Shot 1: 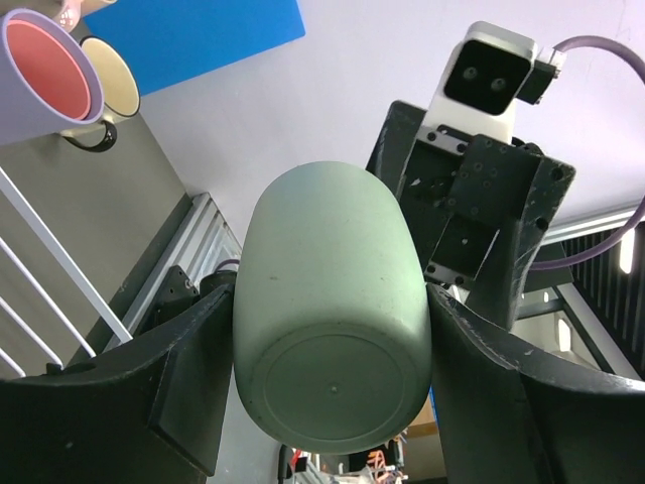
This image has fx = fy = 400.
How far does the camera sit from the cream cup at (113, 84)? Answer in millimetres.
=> 448
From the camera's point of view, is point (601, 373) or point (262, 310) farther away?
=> point (262, 310)
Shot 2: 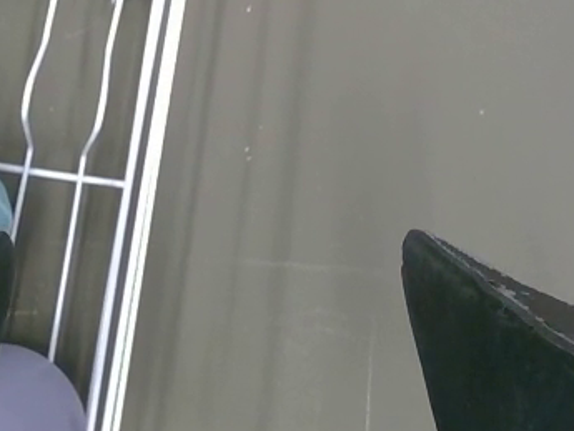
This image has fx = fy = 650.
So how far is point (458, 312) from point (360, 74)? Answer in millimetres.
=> 275
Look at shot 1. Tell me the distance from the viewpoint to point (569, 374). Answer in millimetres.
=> 68
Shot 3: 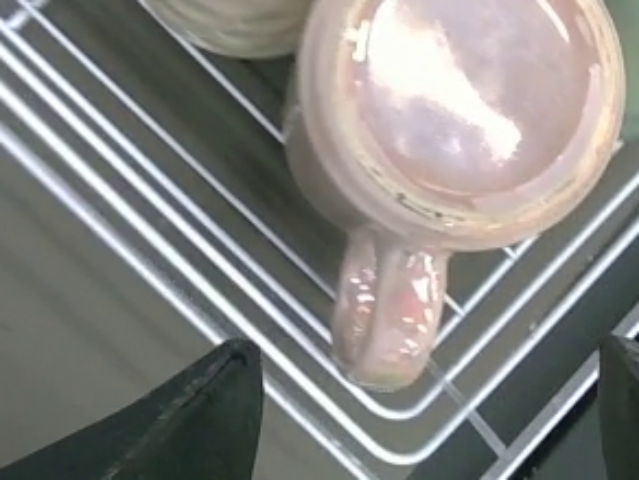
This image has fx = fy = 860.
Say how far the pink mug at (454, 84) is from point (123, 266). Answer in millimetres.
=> 180
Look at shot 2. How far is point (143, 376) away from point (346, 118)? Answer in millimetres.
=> 178
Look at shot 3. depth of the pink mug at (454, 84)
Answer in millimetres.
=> 207
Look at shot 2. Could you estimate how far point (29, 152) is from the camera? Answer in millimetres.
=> 327
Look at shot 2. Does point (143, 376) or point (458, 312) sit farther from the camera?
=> point (143, 376)
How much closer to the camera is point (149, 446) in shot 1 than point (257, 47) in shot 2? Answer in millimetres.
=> 288
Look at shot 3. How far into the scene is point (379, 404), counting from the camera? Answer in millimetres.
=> 349
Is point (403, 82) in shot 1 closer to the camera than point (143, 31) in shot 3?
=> No.
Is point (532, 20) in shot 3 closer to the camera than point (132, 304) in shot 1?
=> Yes.
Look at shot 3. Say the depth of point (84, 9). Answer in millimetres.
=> 338
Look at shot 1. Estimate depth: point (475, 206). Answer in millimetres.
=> 245
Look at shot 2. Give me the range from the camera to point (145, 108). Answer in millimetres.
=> 343
